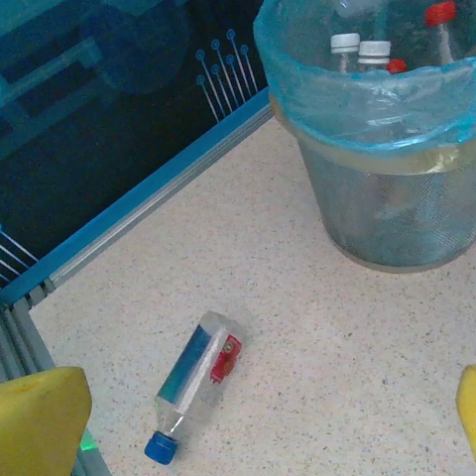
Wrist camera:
1. how much to nudge the hand left or right for the white cap at (374, 52)
A: 0.104 m right
B: 0.104 m left
A
2. Horizontal and vertical move so the jaws point at the bottle at (186, 399)?
A: 0.085 m right and 0.253 m down
B: 0.085 m left and 0.253 m down
C: 0.085 m right and 0.253 m up
D: 0.085 m left and 0.253 m up
B
3. Up or down in the image to point at the white cap at (374, 52)?
A: up
B: down
A
